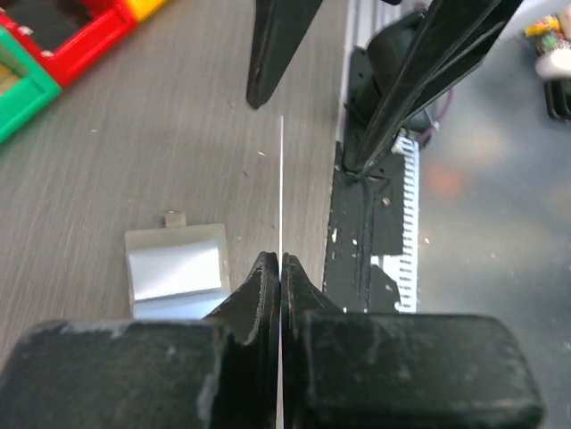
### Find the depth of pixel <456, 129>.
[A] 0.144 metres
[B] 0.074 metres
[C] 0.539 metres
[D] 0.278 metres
[C] 0.539 metres

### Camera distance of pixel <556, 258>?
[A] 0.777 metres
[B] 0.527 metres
[B] 0.527 metres

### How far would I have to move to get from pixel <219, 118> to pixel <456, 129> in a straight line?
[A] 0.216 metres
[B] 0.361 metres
[B] 0.361 metres

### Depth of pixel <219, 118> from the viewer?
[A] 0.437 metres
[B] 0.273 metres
[A] 0.437 metres

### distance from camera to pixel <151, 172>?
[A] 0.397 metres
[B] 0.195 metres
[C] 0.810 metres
[A] 0.397 metres

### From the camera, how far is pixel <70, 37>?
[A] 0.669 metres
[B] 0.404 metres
[B] 0.404 metres

